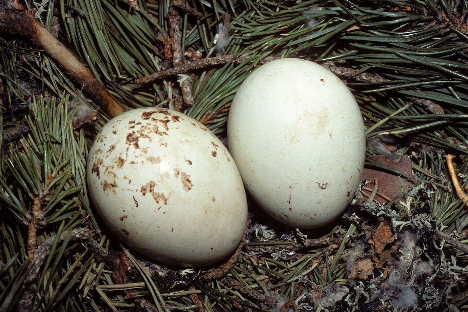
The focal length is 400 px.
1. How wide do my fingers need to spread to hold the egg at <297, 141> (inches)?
My estimate is 2.1 inches.
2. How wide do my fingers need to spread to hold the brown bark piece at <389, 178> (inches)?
My estimate is 0.8 inches.
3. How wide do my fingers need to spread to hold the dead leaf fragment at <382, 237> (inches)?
My estimate is 0.3 inches.
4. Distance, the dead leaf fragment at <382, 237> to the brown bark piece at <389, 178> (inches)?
About 1.2 inches, straight-line.
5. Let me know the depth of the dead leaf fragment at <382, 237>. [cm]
That's 17.3 centimetres.
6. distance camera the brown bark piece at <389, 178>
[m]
The depth is 0.189 metres.
